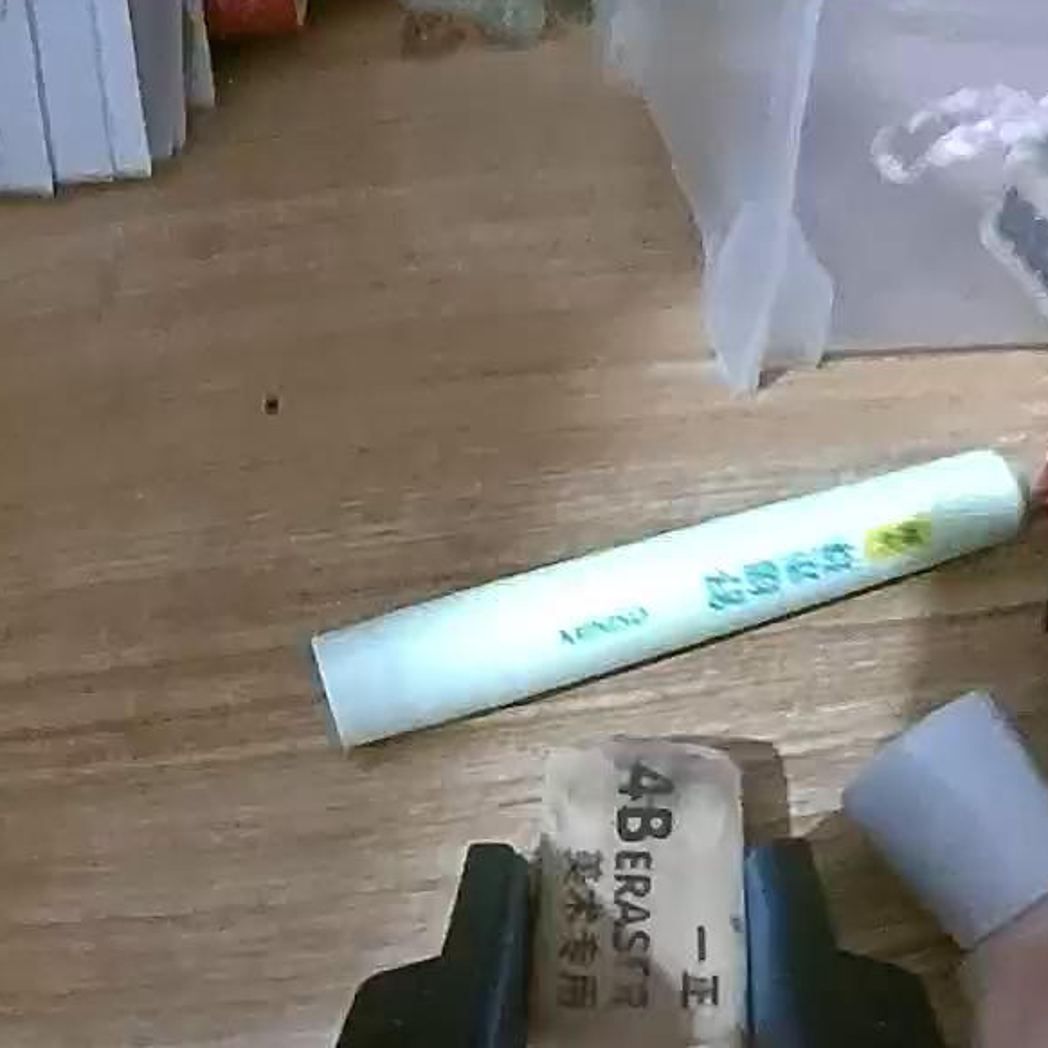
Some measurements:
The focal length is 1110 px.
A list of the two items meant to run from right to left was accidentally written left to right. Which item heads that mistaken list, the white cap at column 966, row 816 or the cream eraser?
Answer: The cream eraser
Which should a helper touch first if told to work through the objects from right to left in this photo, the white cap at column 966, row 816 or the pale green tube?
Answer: The white cap
